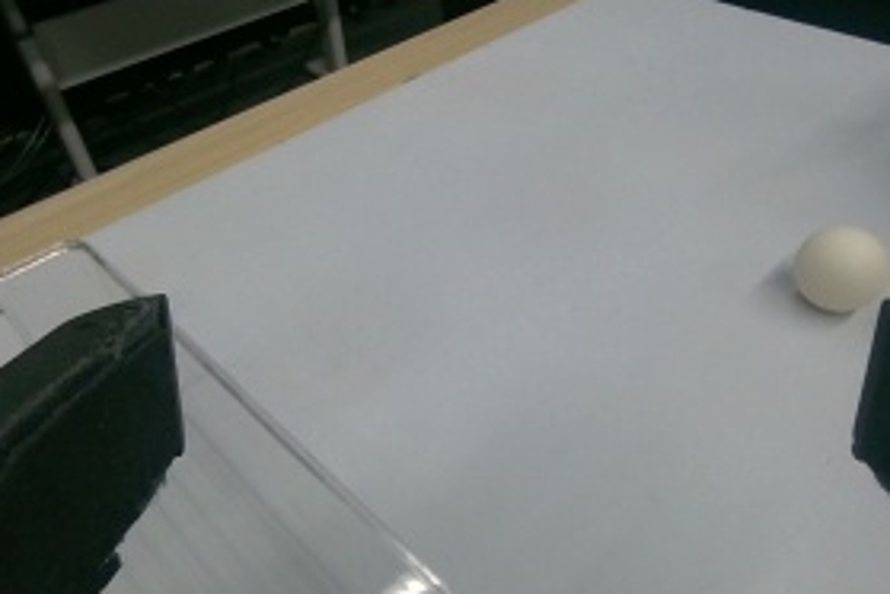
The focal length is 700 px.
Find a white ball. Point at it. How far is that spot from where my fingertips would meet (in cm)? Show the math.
Where the fingertips would meet: at (515, 320), depth ≈ 11.4 cm
White ball: at (843, 273), depth ≈ 31.0 cm
Forward = object depth − fingertip depth = 31.0 − 11.4 = 19.6 cm
Right of the fingertips ≈ 16.4 cm
Down from the fingertips ≈ -0.8 cm
Straight-line distance = √(forward² + right² + down²) = √(19.6² + 16.4² + (-0.8)²) = 25.6 cm
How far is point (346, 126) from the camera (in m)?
0.497
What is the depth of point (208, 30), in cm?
181.1
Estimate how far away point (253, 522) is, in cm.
26.7
